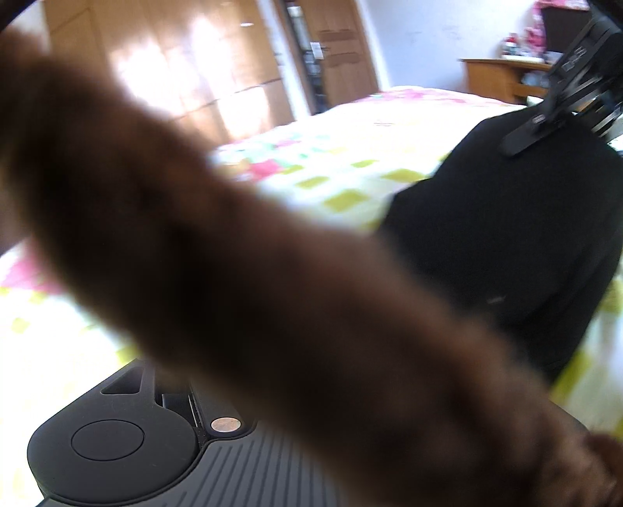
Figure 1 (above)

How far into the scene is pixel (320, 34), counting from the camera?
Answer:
2.08 metres
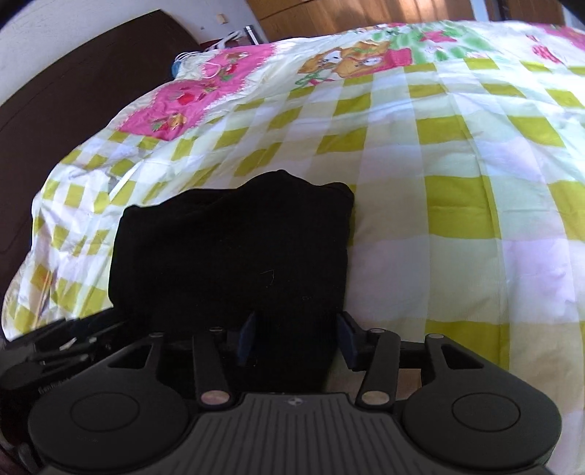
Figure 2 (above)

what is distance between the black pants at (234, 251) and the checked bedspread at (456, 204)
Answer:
0.16 metres
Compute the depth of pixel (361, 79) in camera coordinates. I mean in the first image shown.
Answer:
2.56 metres
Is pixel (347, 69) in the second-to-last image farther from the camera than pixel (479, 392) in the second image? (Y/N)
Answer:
Y
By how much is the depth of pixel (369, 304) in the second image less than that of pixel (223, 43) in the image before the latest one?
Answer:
1.49 metres
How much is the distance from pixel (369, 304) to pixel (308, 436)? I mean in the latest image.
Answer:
0.12 metres
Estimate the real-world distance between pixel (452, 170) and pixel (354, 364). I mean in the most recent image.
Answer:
0.18 metres
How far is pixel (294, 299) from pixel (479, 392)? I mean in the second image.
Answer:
0.10 metres
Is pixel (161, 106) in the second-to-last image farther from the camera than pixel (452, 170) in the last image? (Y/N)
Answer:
Y
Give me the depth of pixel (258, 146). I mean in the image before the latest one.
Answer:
0.89 metres
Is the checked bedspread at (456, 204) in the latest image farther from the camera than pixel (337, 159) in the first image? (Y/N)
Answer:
N
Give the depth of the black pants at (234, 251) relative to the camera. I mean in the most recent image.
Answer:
0.16 metres
